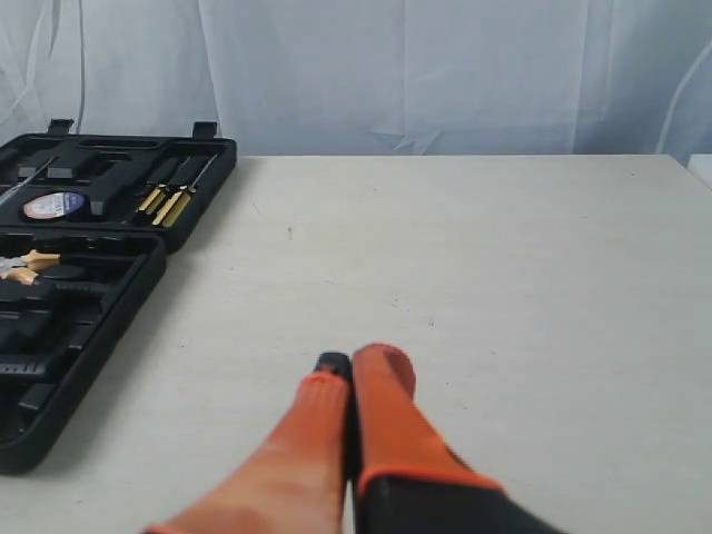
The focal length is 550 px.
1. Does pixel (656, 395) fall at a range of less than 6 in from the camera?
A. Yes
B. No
B
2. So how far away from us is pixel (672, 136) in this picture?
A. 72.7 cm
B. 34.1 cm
A
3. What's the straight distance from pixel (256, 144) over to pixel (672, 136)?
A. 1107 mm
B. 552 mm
B
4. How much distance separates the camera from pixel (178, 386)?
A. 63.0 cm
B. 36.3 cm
B
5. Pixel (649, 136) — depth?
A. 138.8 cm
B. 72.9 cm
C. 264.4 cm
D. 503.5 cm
B
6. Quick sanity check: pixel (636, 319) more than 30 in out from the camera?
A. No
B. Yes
A
